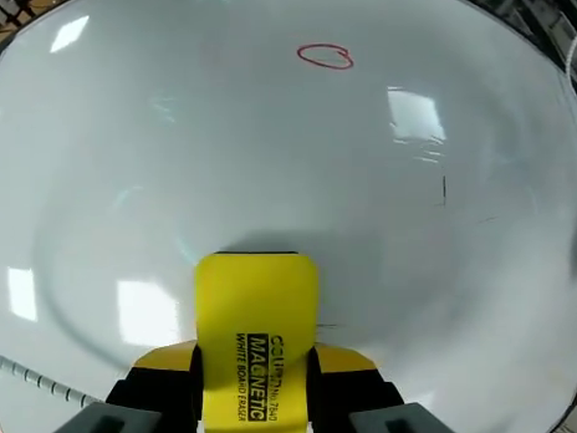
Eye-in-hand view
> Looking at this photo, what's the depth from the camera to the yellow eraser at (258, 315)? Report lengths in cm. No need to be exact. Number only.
9
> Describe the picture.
A gripper holds a yellow magnetic whiteboard eraser over a shiny white surface with a red oval and a few dark marks on it.
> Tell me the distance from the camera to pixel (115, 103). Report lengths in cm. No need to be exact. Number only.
13
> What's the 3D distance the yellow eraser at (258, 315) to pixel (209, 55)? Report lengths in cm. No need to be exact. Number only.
15
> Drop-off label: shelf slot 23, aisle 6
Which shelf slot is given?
Slot 23
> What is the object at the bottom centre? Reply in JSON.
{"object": "yellow whiteboard eraser"}
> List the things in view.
A yellow whiteboard eraser, black and yellow gripper fingers, a glossy white surface with red and black marks, and a striped cord or rod at the left edge.
